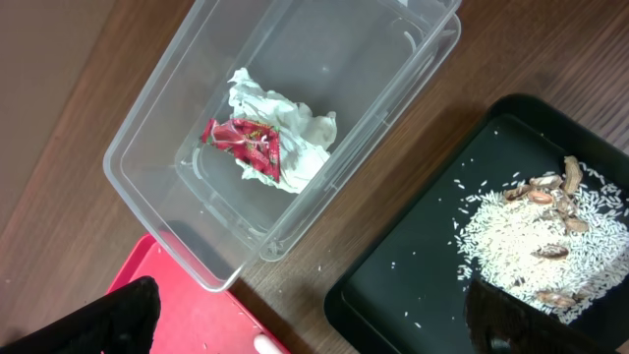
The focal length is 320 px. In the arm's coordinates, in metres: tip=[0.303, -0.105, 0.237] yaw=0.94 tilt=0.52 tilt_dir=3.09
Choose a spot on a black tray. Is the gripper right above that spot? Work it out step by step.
Black tray: at (525, 137)
Going straight down, the gripper lands at: (383, 211)
Offset right in the image ≈ 0.126 m
Offset up in the image ≈ 0.072 m
Image right, in the arm's axes = (cos(yaw), sin(yaw)) = (cos(0.94), sin(0.94)) = (0.590, 0.808)
Image up, in the arm's axes = (-sin(yaw), cos(yaw)) = (-0.808, 0.590)
Move = offset right * image right + offset up * image up = 0.126 * (0.590, 0.808) + 0.072 * (-0.808, 0.590) = (0.016, 0.144) m
Goal = tip + move = (0.303, -0.105) + (0.016, 0.144) = (0.319, 0.039) m
Length of the move = sqrt(0.016^2 + 0.144^2) = 0.145 m
Lined up (within 0.02 m)? 0.145 >= 0.02, so no
